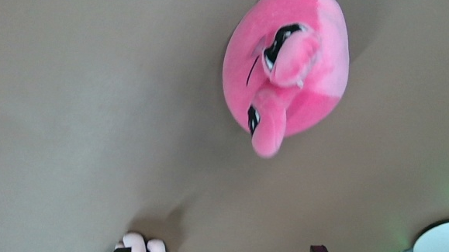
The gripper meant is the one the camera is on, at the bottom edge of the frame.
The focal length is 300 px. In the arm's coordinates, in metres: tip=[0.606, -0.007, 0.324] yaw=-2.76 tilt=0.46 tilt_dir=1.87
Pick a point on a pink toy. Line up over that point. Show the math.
Pink toy: pixel (284, 70)
Going straight down, the gripper lands at: (236, 92)
Offset right in the image ≈ 0.045 m
Offset up in the image ≈ 0.050 m
Image right, in the arm's axes = (cos(yaw), sin(yaw)) = (cos(-2.76), sin(-2.76)) = (-0.928, -0.372)
Image up, in the arm's axes = (-sin(yaw), cos(yaw)) = (0.372, -0.928)
Move = offset right × image right + offset up × image up = 0.045 × (-0.928, -0.372) + 0.050 × (0.372, -0.928) = (-0.023, -0.063) m
Goal = tip + move = (0.606, -0.007) + (-0.023, -0.063) = (0.583, -0.070) m
Length of the move = √((-0.023)² + (-0.063)²) = 0.067 m
Already lined up (within 0.02 m)? 0.067 ≥ 0.02, so no
